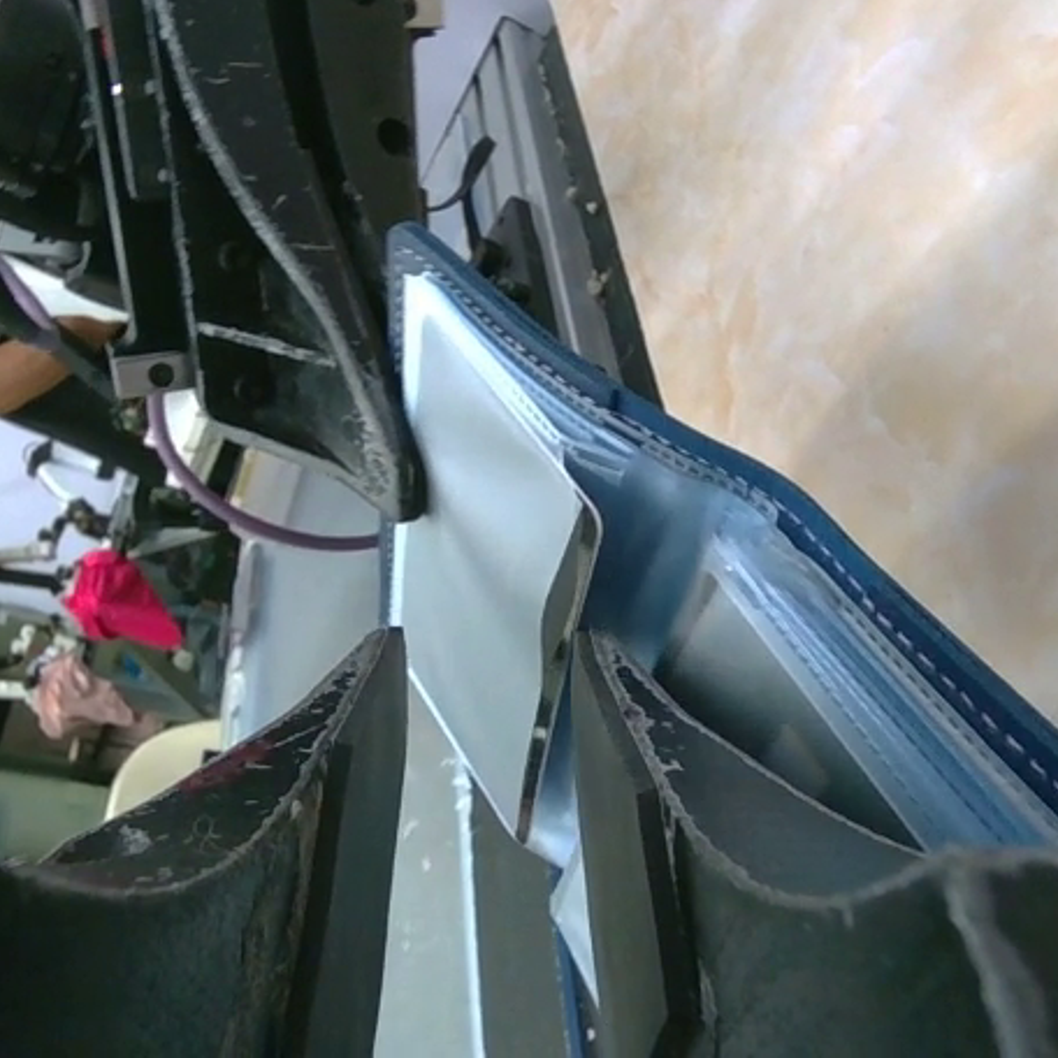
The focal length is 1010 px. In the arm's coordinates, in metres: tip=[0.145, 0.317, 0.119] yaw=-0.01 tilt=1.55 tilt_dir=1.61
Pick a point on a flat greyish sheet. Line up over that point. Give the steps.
Flat greyish sheet: pixel (483, 527)
Going straight down, the gripper lands at: (534, 658)
Offset right in the picture ≈ -0.001 m
Offset up in the picture ≈ 0.023 m
Picture right, in the arm's axes = (cos(yaw), sin(yaw)) = (cos(-0.01), sin(-0.01)) = (1.000, -0.010)
Picture up, in the arm's axes = (-sin(yaw), cos(yaw)) = (0.010, 1.000)
Move = offset right × picture right + offset up × picture up = -0.001 × (1.000, -0.010) + 0.023 × (0.010, 1.000) = (-0.001, 0.023) m
Goal = tip + move = (0.145, 0.317) + (-0.001, 0.023) = (0.144, 0.340) m
Length of the move = √((-0.001)² + 0.023²) = 0.023 m
Already lined up (within 0.02 m)? 0.023 ≥ 0.02, so no
